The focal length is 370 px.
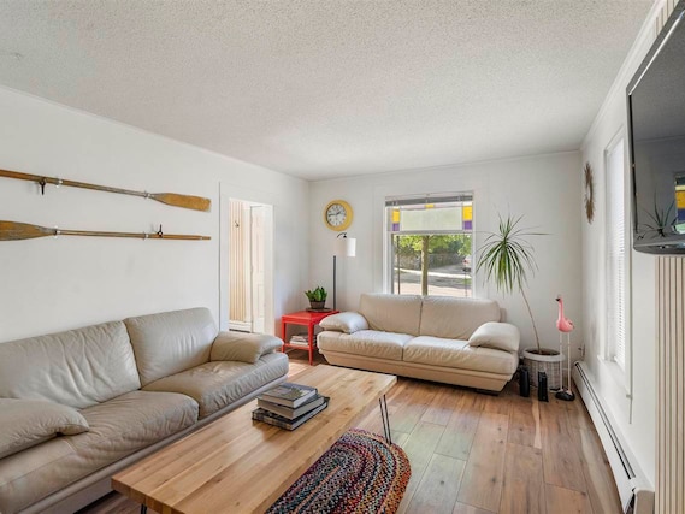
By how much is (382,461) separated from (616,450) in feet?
4.30

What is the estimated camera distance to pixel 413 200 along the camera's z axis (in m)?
4.60

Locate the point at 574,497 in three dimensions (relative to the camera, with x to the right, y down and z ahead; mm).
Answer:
(1221, 1267, 1977)

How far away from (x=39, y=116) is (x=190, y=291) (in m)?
1.75

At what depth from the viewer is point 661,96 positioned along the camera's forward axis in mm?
1246

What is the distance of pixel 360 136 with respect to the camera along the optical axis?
324 centimetres

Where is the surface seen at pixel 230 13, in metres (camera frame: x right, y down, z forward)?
(-0.48, -1.05, 1.60)

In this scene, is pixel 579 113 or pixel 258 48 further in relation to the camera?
pixel 579 113

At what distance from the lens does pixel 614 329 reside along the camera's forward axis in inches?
107

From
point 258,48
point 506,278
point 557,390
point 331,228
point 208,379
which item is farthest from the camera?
point 331,228

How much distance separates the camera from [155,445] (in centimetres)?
214

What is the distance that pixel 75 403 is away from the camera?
222cm

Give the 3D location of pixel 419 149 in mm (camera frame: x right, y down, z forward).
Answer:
(759, -1057, 3690)

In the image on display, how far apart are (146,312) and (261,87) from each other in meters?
2.05

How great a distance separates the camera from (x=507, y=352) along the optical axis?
3.30 m

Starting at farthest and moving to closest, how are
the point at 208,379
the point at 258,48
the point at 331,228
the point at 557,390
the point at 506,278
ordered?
the point at 331,228 > the point at 506,278 > the point at 557,390 > the point at 208,379 > the point at 258,48

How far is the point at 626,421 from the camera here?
215 centimetres

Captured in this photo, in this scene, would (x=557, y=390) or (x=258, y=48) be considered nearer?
(x=258, y=48)

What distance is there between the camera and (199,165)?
3.58 metres

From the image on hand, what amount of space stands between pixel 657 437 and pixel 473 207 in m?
3.04

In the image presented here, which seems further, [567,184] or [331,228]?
[331,228]

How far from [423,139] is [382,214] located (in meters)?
1.52

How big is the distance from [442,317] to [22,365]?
11.6 ft
